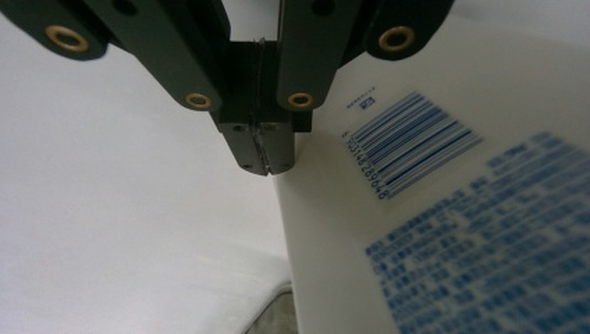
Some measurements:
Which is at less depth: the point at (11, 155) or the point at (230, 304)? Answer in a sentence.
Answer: That would be the point at (11, 155).
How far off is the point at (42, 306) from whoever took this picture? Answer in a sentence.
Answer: It's 17.3 centimeters away.
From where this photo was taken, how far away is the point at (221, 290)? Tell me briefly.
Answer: Depth: 18.4 centimeters.
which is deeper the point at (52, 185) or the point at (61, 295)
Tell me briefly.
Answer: The point at (61, 295), by depth.
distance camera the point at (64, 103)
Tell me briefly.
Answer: Roughly 11.8 centimeters.
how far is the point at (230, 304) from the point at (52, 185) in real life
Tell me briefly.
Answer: Straight line: 11.8 centimeters.
